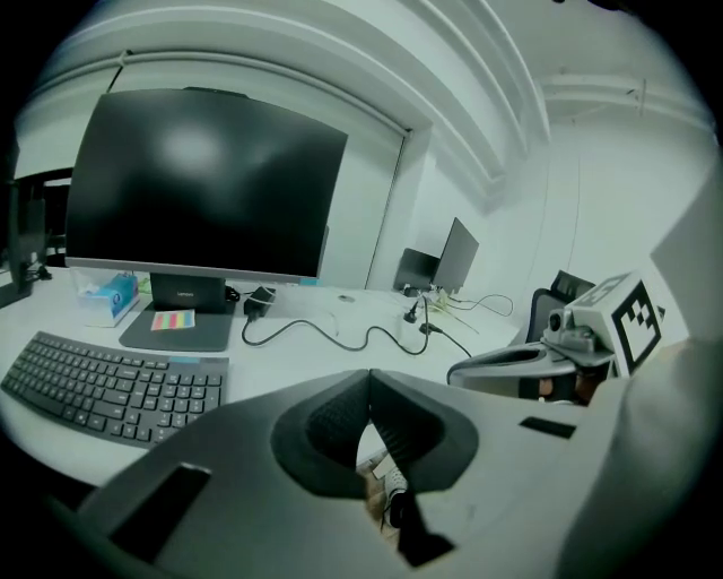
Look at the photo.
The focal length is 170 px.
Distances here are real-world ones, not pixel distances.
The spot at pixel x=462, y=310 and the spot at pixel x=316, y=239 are 36.9 inches apart.
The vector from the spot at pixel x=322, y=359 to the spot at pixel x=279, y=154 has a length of 14.8 inches.
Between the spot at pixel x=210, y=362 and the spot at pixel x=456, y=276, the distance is 48.7 inches.
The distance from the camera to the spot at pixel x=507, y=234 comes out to 47.4 inches.
